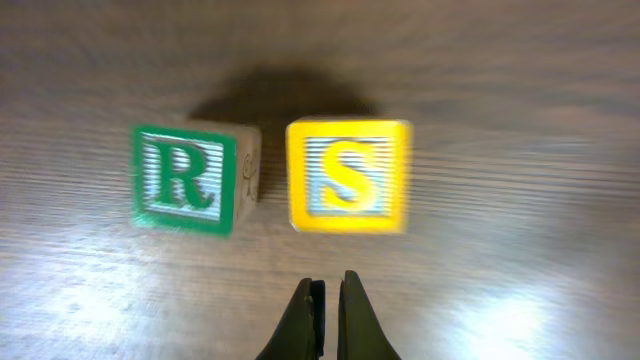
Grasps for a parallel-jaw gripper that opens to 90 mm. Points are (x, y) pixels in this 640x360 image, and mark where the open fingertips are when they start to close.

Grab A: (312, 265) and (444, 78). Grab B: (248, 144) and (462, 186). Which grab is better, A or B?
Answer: A

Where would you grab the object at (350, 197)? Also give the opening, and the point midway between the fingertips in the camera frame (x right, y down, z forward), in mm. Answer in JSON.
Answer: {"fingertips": [[332, 255], [347, 59]], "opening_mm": 66, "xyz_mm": [6, -6, 109]}

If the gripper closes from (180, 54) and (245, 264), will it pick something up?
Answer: Yes

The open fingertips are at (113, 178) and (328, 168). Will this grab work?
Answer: No

